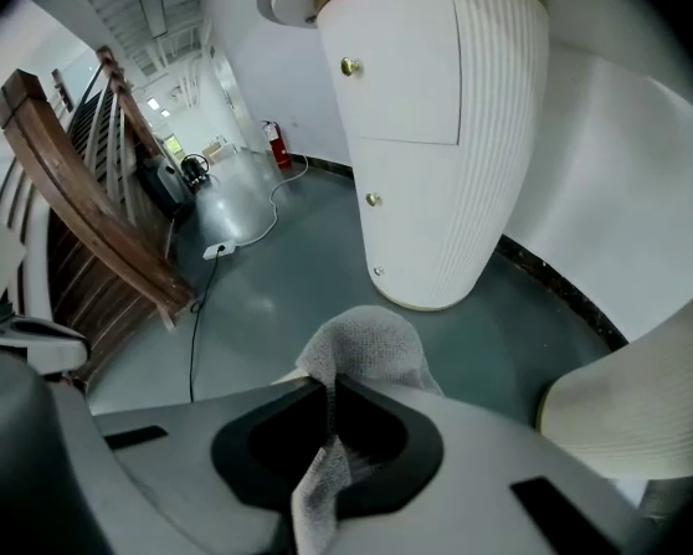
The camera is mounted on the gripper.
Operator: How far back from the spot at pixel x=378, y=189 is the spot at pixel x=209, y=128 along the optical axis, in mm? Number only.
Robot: 3166
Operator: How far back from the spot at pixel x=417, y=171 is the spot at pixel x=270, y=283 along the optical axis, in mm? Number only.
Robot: 507
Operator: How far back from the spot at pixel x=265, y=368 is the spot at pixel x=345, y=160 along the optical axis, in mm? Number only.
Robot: 587
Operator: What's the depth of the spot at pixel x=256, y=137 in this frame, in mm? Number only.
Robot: 2219
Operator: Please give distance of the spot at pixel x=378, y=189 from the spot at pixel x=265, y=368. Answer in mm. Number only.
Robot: 605
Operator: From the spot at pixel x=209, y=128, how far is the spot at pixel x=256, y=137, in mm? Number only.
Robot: 3266
